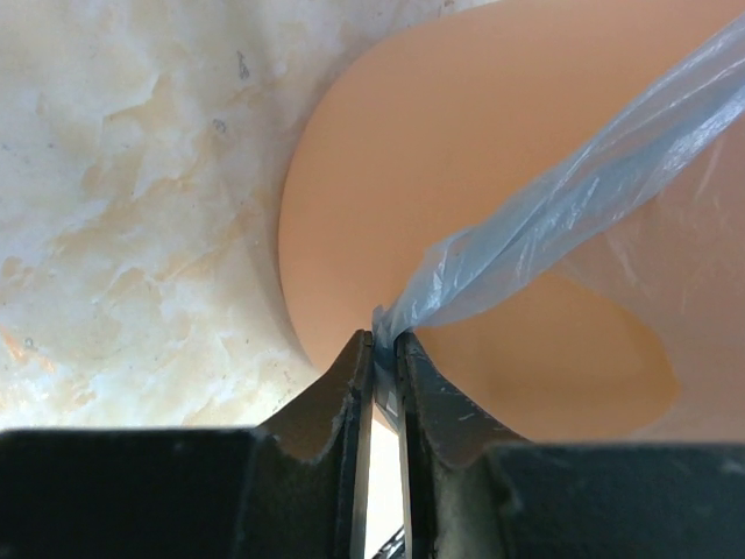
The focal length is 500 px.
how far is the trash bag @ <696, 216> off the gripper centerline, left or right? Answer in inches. 2.9 inches right
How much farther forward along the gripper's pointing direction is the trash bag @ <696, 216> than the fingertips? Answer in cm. 0.7 centimetres
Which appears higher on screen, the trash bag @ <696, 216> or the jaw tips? the trash bag @ <696, 216>
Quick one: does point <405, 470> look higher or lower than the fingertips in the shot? lower
